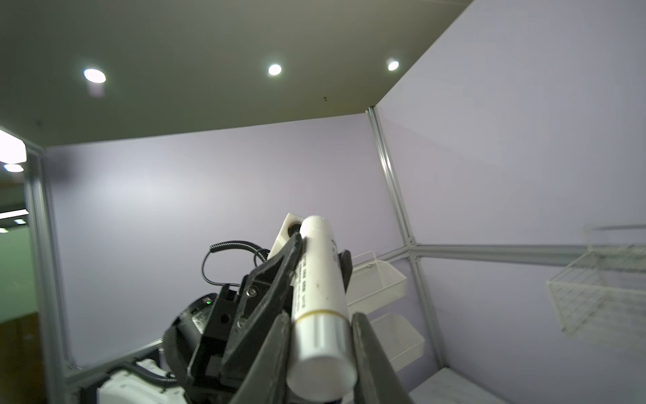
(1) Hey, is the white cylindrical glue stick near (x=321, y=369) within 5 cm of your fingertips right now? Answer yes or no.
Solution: yes
